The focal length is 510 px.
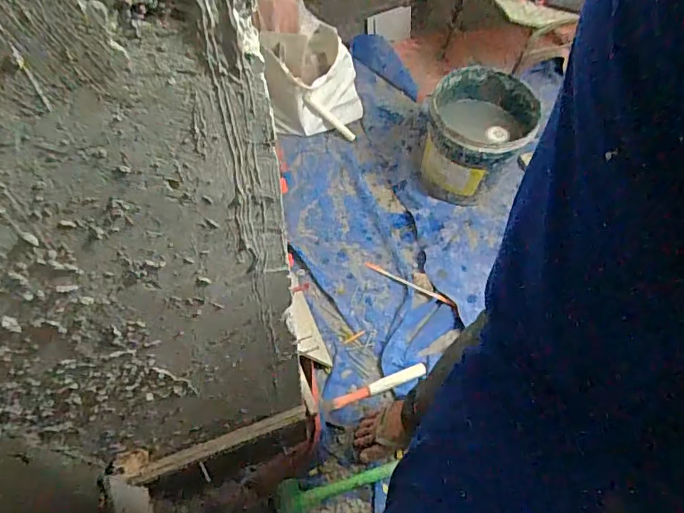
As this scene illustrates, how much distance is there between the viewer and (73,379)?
499 millimetres

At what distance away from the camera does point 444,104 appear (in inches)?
60.05

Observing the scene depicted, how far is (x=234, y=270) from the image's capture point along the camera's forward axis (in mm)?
447

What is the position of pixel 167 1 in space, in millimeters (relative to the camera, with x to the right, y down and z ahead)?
(-83, -121, 240)

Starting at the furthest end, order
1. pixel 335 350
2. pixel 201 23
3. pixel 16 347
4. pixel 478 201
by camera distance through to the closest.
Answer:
pixel 478 201 → pixel 335 350 → pixel 16 347 → pixel 201 23

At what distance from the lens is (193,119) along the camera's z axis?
0.984 feet

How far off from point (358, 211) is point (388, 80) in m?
0.583

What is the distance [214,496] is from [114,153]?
3.311 ft

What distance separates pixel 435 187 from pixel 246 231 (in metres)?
1.241

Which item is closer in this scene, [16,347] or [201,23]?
[201,23]

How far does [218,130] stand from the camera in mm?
314

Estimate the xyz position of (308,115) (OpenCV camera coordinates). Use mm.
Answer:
(-111, -472, 1690)

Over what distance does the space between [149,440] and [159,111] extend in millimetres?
617

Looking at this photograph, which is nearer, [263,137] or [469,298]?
[263,137]

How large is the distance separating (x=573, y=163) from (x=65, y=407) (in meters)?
0.544

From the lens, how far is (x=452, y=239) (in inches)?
61.37

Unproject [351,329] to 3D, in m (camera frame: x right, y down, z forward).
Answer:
(0.026, 0.201, 1.394)

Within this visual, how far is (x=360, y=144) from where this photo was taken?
174.9cm

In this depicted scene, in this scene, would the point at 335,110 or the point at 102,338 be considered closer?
the point at 102,338

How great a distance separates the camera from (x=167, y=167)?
12.66 inches

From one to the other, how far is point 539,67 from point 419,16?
0.487m

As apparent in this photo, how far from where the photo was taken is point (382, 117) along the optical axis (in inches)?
71.09

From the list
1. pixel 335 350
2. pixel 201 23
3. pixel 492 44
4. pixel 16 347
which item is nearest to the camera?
pixel 201 23
